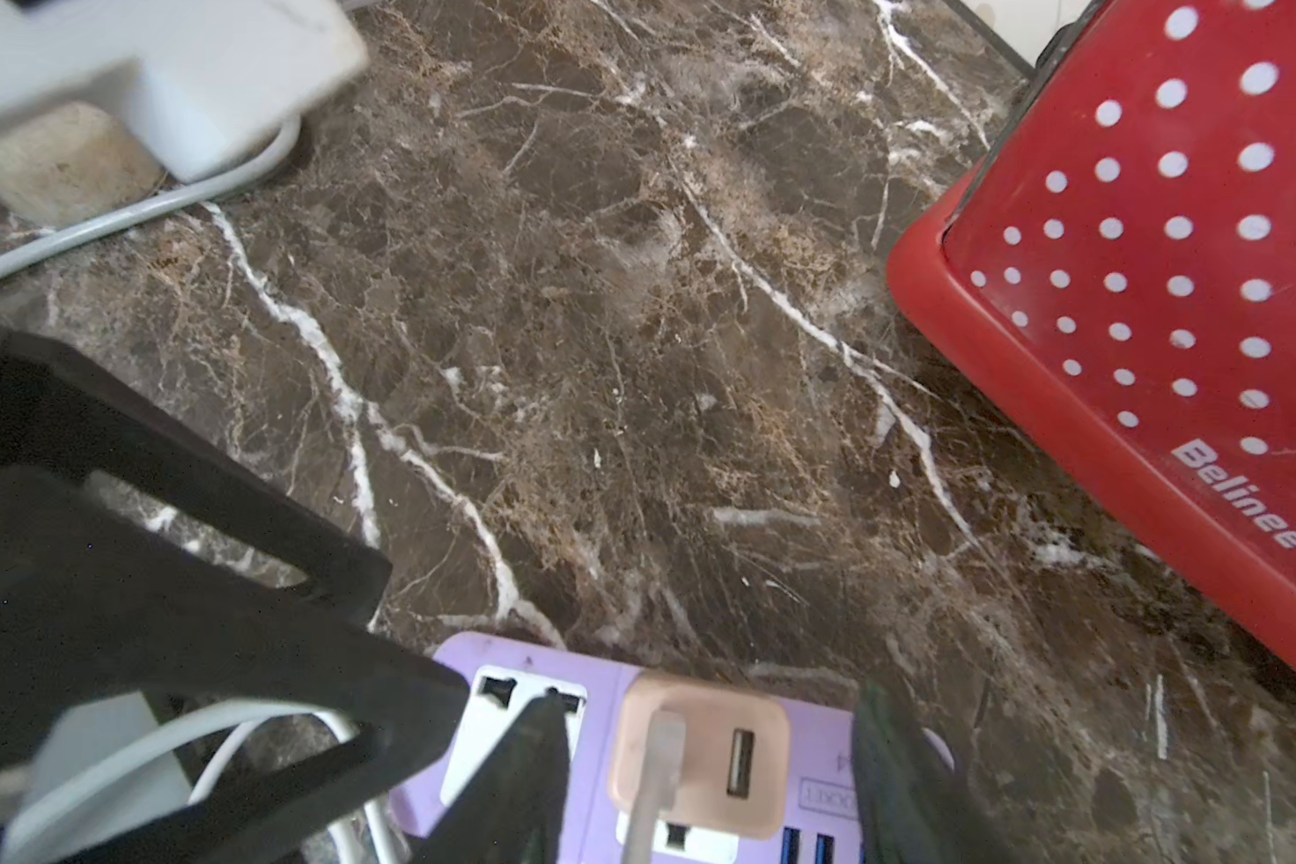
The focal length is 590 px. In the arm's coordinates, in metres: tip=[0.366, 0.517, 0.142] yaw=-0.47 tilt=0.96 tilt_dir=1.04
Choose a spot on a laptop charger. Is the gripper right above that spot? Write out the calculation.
Laptop charger: pixel (701, 757)
Where the gripper would land: (695, 722)
Offset right in the image ≈ 0.002 m
Offset up in the image ≈ -0.006 m
Image right, in the arm's axes = (cos(yaw), sin(yaw)) = (cos(-0.47), sin(-0.47)) = (0.892, -0.453)
Image up, in the arm's axes = (-sin(yaw), cos(yaw)) = (0.453, 0.892)
Move = offset right × image right + offset up × image up = 0.002 × (0.892, -0.453) + (-0.006) × (0.453, 0.892) = (-0.001, -0.006) m
New position = tip + move = (0.366, 0.517) + (-0.001, -0.006) = (0.365, 0.511) m
Length of the move = √((-0.001)² + (-0.006)²) = 0.006 m
Lined up (within 0.02 m)? 0.006 < 0.02, so yes
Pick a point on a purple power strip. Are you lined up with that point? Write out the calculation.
Purple power strip: pixel (599, 683)
Where the gripper would land: (695, 722)
Offset right in the image ≈ -0.026 m
Offset up in the image ≈ 0.009 m
Image right, in the arm's axes = (cos(yaw), sin(yaw)) = (cos(-0.47), sin(-0.47)) = (0.892, -0.453)
Image up, in the arm's axes = (-sin(yaw), cos(yaw)) = (0.453, 0.892)
Move = offset right × image right + offset up × image up = -0.026 × (0.892, -0.453) + 0.009 × (0.453, 0.892) = (-0.019, 0.020) m
New position = tip + move = (0.366, 0.517) + (-0.019, 0.020) = (0.347, 0.537) m
Length of the move = √((-0.019)² + 0.020²) = 0.028 m
Lined up (within 0.02 m)? 0.028 ≥ 0.02, so no
